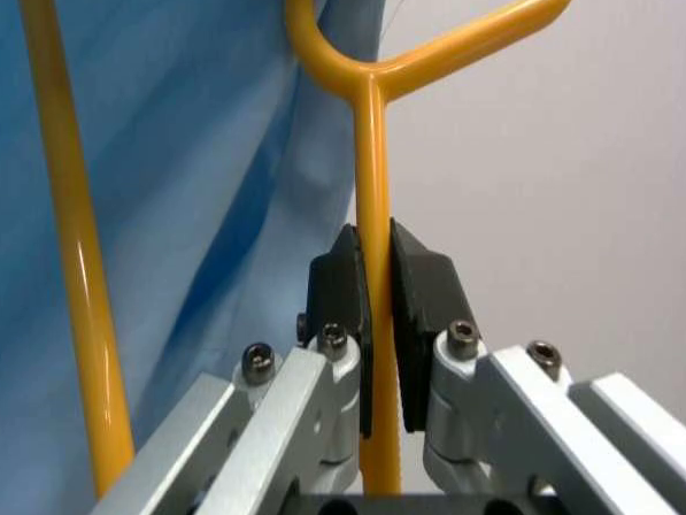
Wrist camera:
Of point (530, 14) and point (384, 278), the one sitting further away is point (530, 14).
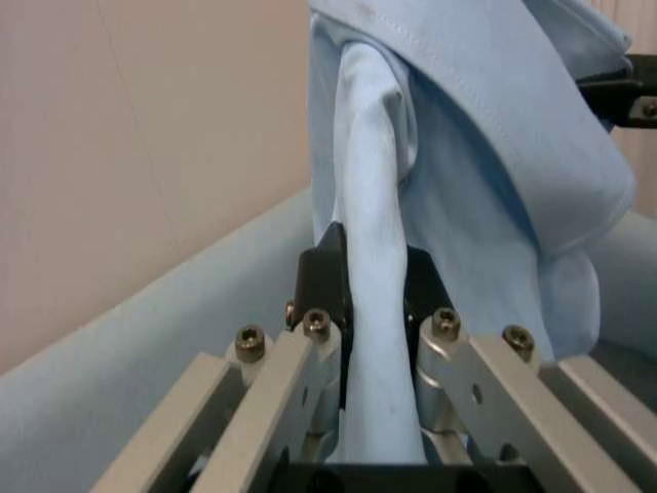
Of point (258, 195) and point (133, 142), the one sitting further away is point (258, 195).
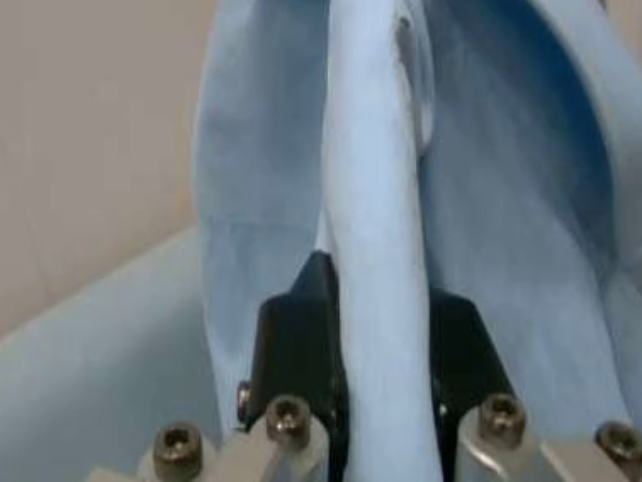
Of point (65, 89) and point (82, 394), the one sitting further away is point (65, 89).
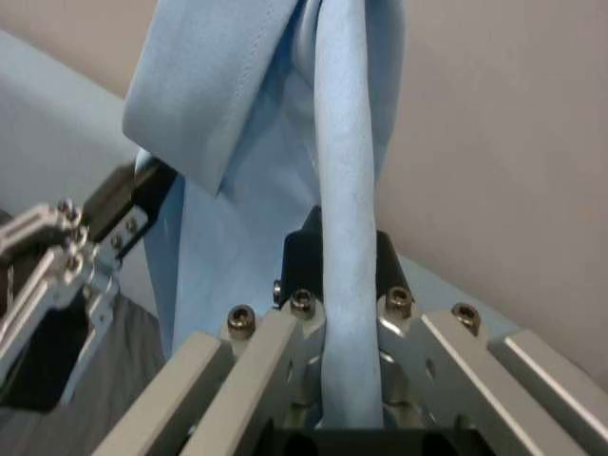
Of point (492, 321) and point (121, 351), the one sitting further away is point (121, 351).
